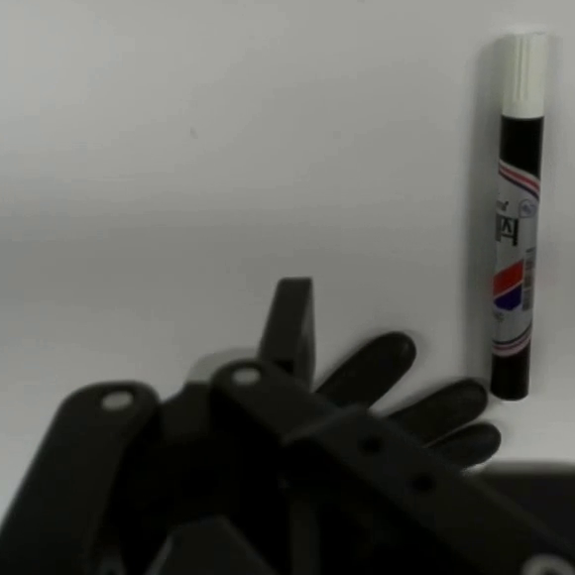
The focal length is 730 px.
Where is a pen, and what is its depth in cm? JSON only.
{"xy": [524, 53], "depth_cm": 25.1}
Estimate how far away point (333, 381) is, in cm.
30.4
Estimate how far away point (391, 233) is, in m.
0.29
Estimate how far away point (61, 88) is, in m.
0.27
